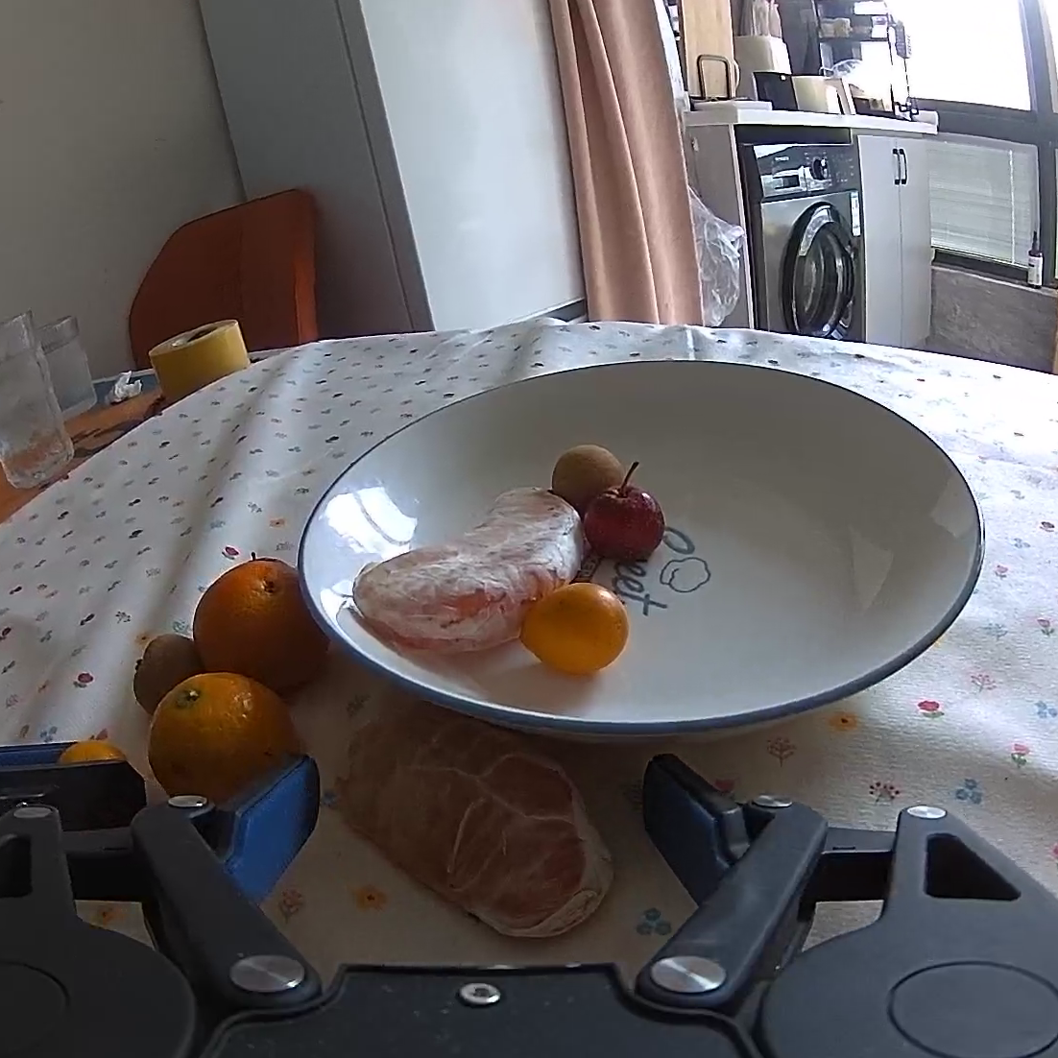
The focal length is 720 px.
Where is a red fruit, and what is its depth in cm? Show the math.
Position in the image: (626, 527)
Opposite edges: (587, 538), (657, 502)
Apparent span = √((657 - 587)² + (538 - 502)²) = 79 px
Actual span ≈ 2.5 cm
Distance = focal length × actual span / apparent span = 720 × 2.5 / 79 = 22.8 cm
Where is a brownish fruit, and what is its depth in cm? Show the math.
Position in the image: (252, 626)
Opposite edges: (227, 571), (285, 691)
Apparent span = √((285 - 227)² + (691 - 571)²) = 133 px
Actual span ≈ 4.0 cm
Distance = focal length × actual span / apparent span = 720 × 4.0 / 133 = 21.7 cm
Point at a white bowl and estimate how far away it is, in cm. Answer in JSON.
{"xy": [818, 553], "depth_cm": 21.1}
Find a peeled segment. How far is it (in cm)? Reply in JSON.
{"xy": [466, 591], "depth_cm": 18.7}
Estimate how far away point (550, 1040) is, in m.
0.049
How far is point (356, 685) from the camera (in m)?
0.212
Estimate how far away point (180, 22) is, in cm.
95.8
